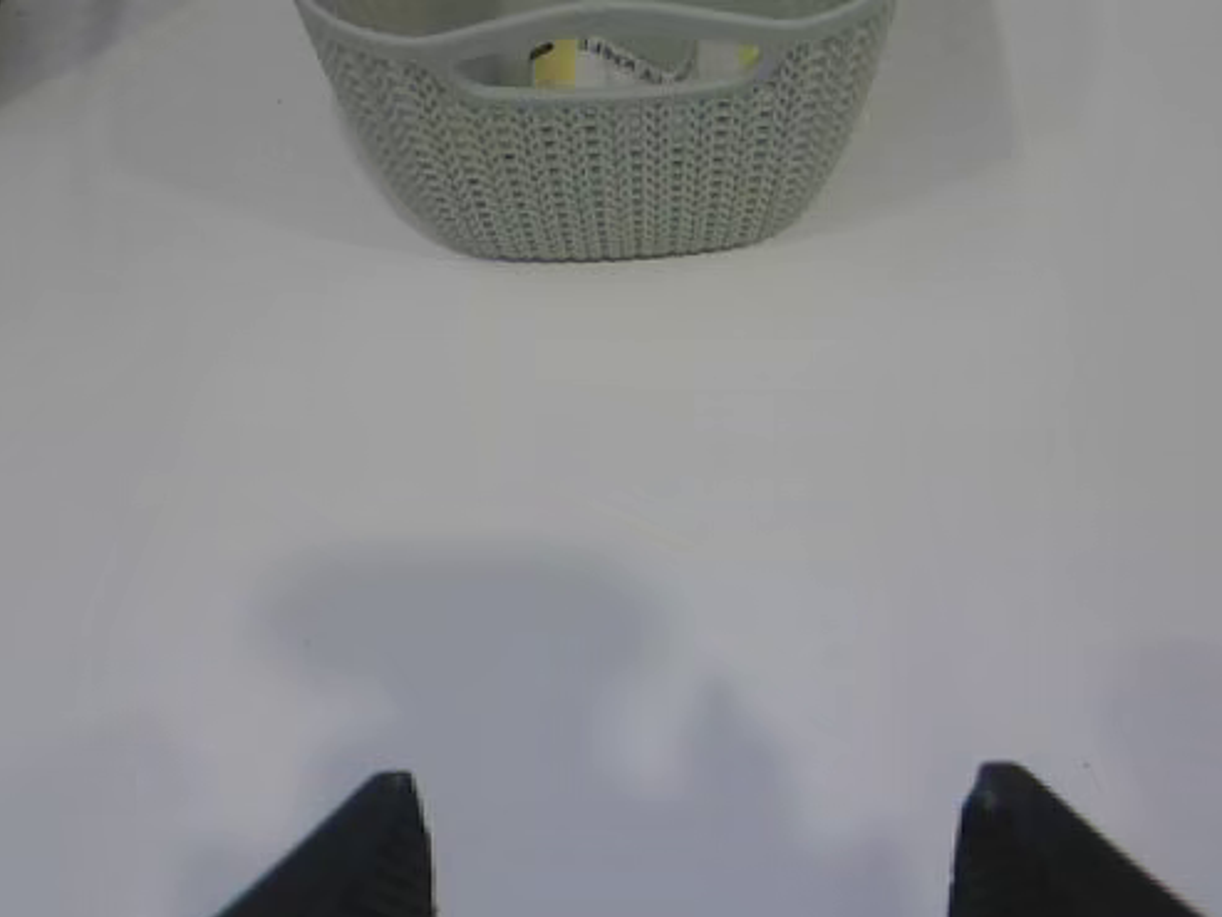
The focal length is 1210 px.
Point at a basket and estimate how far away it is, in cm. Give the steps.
Location: (521, 172)
Endpoints: (355, 130), (851, 130)
Apparent span = 851 - 355 = 496 px
Real span ≈ 12.9 cm
Depth = focal length · real span / apparent span = 1210 · 12.9 / 496 = 31.5 cm
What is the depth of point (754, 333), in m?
0.349
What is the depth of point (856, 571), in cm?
31.6
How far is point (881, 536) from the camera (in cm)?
32.0
